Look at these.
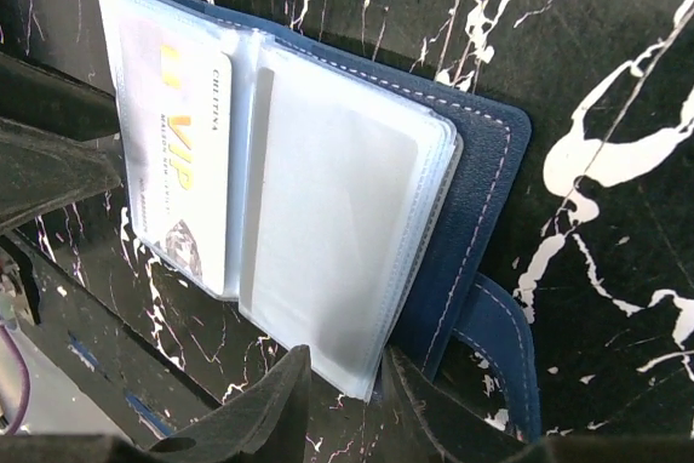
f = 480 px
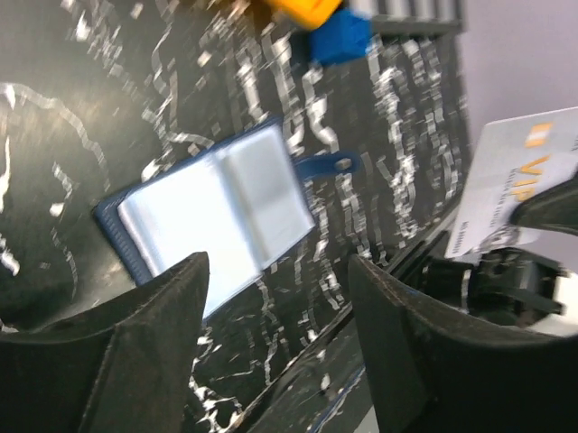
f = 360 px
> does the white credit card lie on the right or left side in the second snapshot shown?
right
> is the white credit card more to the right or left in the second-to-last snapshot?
left
